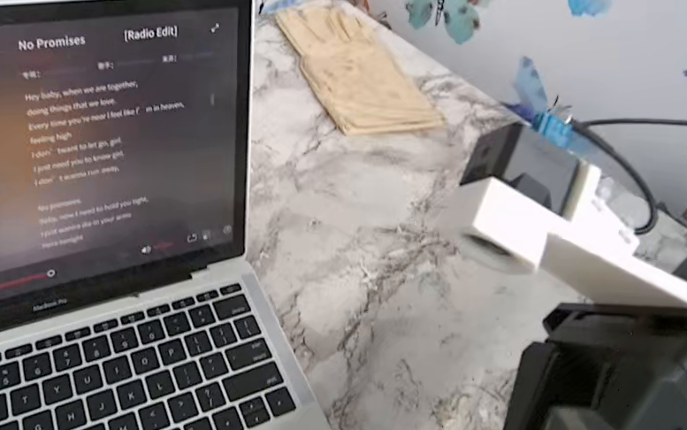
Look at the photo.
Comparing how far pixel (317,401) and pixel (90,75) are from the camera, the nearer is pixel (90,75).
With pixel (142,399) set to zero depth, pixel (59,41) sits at -7.0 cm.
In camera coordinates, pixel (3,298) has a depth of 37.9 cm.
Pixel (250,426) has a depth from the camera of 40.3 cm.
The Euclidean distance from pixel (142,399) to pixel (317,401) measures 11.9 cm.
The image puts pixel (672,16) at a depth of 66.1 cm.
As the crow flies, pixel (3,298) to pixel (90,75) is 15.2 cm.
